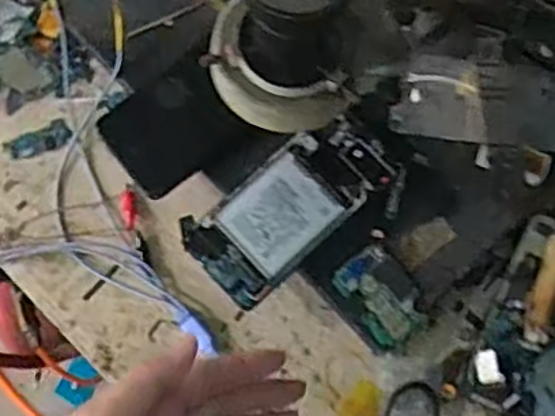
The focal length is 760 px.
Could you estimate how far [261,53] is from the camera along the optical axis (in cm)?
44.2

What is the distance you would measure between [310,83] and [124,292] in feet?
0.778

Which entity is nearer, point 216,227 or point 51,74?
point 216,227

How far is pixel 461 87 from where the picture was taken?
0.596 meters

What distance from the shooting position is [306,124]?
46.3 cm

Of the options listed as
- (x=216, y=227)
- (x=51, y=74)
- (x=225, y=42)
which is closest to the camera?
(x=225, y=42)

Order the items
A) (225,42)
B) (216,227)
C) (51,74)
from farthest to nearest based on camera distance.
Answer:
(51,74)
(216,227)
(225,42)

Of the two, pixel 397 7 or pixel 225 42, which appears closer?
pixel 225 42

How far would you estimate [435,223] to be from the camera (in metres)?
0.572

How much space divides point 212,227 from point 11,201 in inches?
6.63

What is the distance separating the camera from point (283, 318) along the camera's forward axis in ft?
1.890

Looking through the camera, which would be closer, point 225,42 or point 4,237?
point 225,42

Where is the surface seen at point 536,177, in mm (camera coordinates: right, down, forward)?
(192, -23, 562)

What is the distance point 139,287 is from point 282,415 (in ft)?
0.570

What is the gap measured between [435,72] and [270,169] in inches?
6.36

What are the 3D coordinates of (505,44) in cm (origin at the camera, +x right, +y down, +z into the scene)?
(18.6, -13.4, 61.9)

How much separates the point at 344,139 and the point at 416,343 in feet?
0.537

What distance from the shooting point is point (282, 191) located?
0.557 metres

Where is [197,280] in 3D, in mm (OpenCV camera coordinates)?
(-61, 55, 581)

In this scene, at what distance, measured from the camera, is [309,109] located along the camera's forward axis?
458 millimetres

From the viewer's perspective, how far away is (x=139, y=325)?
572mm

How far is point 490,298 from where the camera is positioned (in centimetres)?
58.1

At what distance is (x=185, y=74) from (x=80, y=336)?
21.2 centimetres
